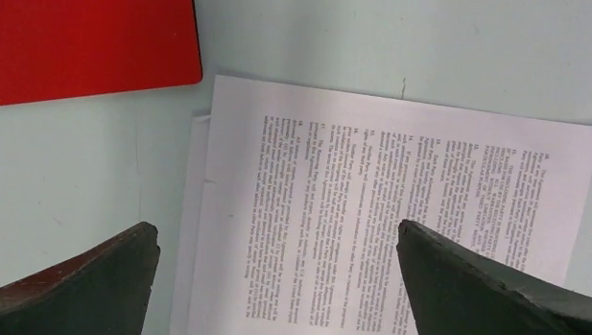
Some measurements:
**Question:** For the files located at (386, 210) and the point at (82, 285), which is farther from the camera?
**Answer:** files located at (386, 210)

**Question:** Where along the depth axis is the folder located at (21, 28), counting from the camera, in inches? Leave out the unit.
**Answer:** 11.7

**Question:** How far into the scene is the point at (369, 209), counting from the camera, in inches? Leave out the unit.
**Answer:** 12.8

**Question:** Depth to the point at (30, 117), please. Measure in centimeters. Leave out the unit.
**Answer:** 30.8

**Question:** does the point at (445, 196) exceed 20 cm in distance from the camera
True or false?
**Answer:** true

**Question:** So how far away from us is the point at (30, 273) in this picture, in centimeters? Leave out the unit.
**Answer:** 31.7

